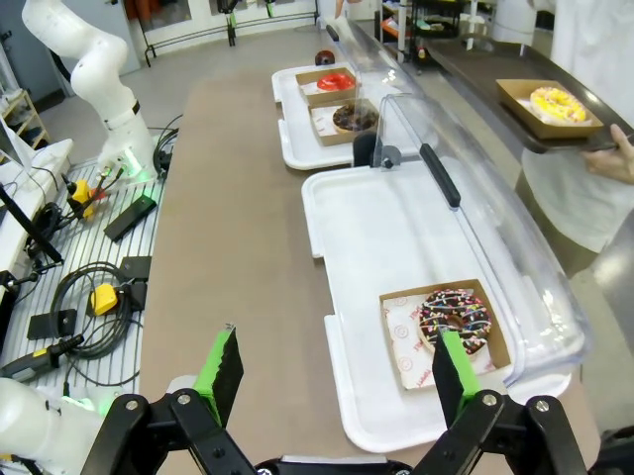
Could you estimate how far the spot at 457,240 is from the camera?
around 538 mm
Could you estimate how far the spot at 29,104 is from the camera?
around 2458 mm
Could you estimate how far the spot at 42,440 is from the camera?
around 333 mm
Could you estimate how far the sprinkled donut at pixel 455,319 is from the camera?
around 421 mm
